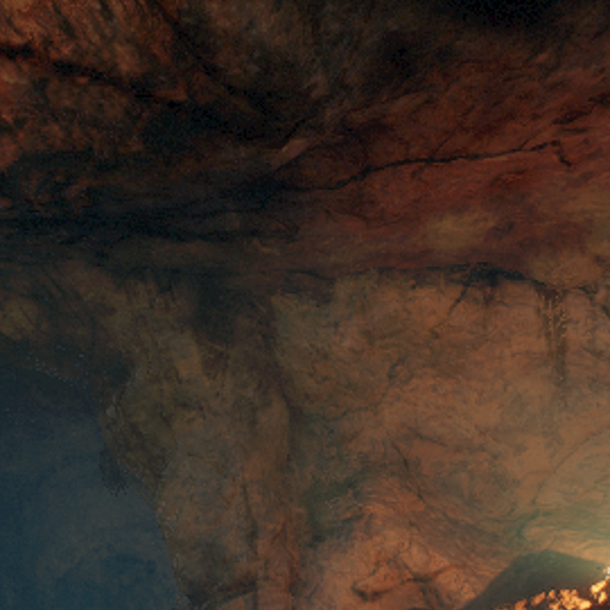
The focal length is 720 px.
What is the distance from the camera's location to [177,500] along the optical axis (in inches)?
361

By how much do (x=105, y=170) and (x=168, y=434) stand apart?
184 inches

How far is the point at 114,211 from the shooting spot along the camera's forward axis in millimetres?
6372

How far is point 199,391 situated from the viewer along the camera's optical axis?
9.14 m

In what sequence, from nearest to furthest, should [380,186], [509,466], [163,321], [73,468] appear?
[380,186] → [163,321] → [509,466] → [73,468]

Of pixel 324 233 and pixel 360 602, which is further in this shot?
pixel 360 602

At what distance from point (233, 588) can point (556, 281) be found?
556 centimetres

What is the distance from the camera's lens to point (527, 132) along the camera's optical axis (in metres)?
6.08

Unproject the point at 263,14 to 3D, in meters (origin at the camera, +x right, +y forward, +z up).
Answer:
(-0.24, 4.25, 1.60)

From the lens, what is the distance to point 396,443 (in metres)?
10.2

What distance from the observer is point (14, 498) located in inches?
615

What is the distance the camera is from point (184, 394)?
9137 millimetres

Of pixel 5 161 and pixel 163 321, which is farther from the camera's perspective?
pixel 163 321

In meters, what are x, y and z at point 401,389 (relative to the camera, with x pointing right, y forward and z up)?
(1.33, 10.02, -1.23)

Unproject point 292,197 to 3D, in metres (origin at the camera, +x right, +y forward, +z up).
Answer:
(-0.13, 7.23, 1.01)

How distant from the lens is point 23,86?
4.84 metres

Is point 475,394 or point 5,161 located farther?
point 475,394

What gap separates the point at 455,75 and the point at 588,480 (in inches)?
277

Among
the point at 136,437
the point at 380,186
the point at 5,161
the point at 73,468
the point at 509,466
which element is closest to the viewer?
the point at 5,161

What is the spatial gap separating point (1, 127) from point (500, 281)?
633 cm

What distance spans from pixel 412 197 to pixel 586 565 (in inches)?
209

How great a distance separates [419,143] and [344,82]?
1349 millimetres

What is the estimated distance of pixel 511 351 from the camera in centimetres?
984
